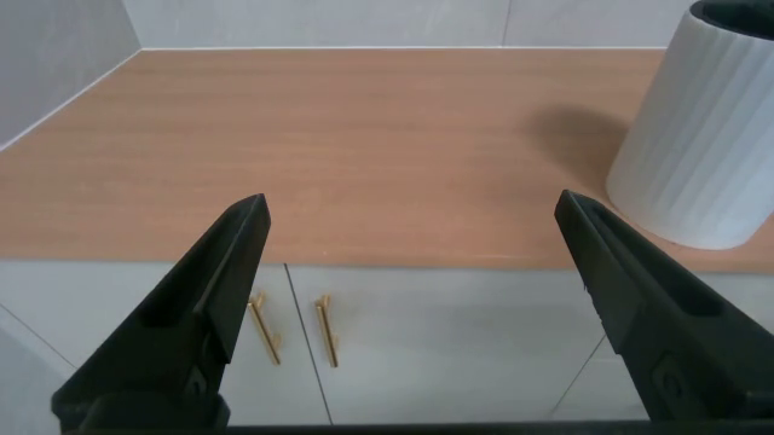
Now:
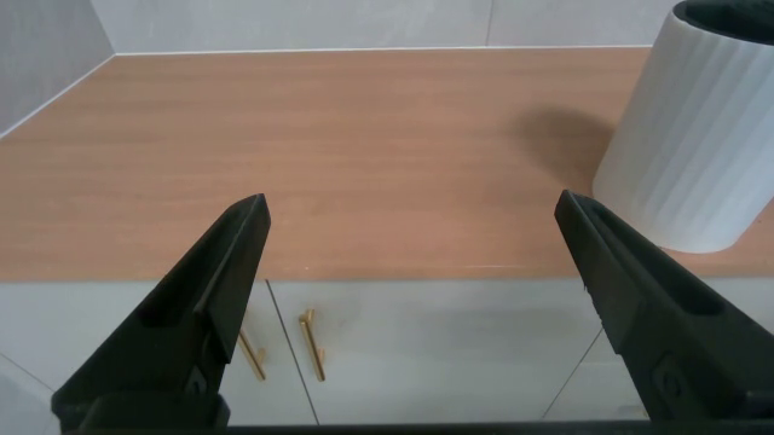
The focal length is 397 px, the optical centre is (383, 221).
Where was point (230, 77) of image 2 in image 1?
[251, 72]
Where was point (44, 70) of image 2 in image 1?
[76, 63]
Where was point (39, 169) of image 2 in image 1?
[71, 156]
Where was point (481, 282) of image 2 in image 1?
[492, 272]
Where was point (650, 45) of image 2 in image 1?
[666, 46]
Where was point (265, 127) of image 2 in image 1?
[285, 120]
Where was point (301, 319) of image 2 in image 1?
[317, 304]
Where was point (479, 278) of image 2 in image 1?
[490, 269]
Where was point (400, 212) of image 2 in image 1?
[415, 203]
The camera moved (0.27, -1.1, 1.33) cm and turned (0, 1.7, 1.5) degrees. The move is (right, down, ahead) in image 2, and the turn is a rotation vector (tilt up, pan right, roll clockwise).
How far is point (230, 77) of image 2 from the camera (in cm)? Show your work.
Same point in image 1: (251, 72)
Lens distortion: small
Without the rotation = (251, 72) rotated by (0, -1.7, -1.5) degrees = (234, 74)
Parallax in x = 234 - 230 = 4 px, too small to triangulate
Depth by eye: about 73.2 cm
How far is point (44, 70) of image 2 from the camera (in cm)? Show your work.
Same point in image 1: (76, 63)
Lens distortion: small
Without the rotation = (76, 63) rotated by (0, -1.7, -1.5) degrees = (53, 68)
Parallax in x = 53 - 44 = 9 px, too small to triangulate
Depth by eye: about 68.0 cm
